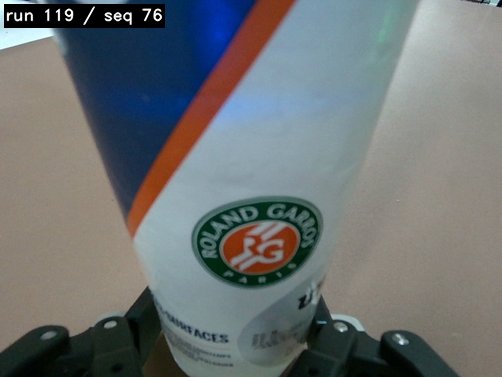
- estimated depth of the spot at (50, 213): 21.7 centimeters
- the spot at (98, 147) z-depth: 6.7 centimeters
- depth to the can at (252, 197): 6.2 centimeters
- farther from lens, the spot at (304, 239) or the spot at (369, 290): The spot at (369, 290)
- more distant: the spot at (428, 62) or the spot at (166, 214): The spot at (428, 62)
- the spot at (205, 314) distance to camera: 8.5 centimeters
